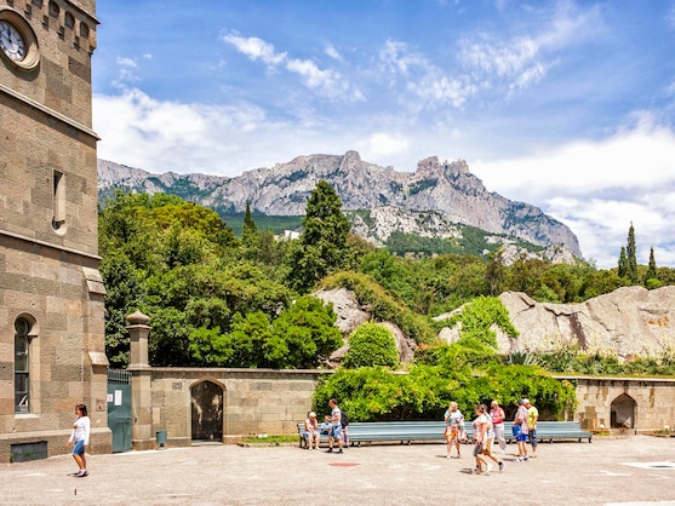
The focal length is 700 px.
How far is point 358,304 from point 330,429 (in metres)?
19.6

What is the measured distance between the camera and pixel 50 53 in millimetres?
18266

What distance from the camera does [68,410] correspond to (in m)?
18.1

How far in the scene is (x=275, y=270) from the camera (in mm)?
54680

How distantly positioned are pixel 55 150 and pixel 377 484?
11727 millimetres

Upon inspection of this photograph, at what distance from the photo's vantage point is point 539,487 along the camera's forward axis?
1435cm

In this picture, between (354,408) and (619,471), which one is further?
(354,408)

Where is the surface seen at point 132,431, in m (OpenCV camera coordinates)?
(-6.29, 5.49, 21.64)

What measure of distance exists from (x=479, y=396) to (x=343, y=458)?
27.8 feet

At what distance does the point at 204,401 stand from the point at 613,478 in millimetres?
16813

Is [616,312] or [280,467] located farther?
[616,312]

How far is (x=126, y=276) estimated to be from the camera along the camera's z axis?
3069 centimetres

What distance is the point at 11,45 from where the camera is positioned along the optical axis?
17180mm

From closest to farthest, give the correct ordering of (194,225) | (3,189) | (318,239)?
(3,189) < (318,239) < (194,225)

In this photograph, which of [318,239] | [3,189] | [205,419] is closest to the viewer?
[3,189]

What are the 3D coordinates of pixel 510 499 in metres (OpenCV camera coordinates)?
(3.15, 4.49, 12.71)

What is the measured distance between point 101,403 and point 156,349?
12180 mm

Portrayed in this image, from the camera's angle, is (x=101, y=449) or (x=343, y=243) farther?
(x=343, y=243)

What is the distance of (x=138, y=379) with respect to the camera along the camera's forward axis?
21.9 metres

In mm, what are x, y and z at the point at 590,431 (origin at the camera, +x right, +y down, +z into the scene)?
(9992, 7052, 27495)

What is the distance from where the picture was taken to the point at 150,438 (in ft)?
71.9

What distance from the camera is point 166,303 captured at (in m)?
32.8

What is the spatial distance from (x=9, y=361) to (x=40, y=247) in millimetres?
2926
